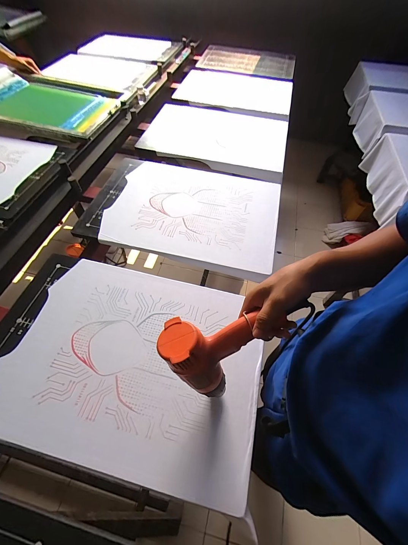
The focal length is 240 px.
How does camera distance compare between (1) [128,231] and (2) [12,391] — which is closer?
(2) [12,391]

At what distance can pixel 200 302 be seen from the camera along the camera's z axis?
591mm

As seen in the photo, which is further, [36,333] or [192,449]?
[36,333]

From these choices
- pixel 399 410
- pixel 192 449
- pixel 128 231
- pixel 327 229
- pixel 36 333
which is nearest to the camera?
pixel 399 410

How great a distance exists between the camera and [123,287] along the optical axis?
613mm

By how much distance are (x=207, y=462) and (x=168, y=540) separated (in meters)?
0.58

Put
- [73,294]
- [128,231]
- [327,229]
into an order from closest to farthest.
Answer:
1. [73,294]
2. [128,231]
3. [327,229]

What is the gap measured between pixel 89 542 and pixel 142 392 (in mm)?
212

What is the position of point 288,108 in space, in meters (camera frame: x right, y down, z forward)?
(0.665, -1.280, 1.864)

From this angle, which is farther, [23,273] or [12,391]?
[23,273]

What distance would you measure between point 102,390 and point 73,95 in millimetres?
1601

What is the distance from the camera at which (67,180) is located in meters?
0.78

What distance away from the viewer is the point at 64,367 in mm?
506

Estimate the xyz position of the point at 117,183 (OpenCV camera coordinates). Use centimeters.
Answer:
(-31.6, -32.3, 86.7)

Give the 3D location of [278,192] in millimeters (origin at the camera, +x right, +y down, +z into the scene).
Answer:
(277, -295, 882)

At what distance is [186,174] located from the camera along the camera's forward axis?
0.91 meters

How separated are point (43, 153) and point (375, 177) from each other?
146.3 cm

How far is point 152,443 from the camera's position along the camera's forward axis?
0.43 metres

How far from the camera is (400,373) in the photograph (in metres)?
0.23

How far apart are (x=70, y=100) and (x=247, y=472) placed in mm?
1858

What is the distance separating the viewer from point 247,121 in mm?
1300

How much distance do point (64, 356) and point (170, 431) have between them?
0.901ft

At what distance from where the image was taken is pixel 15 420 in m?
0.45
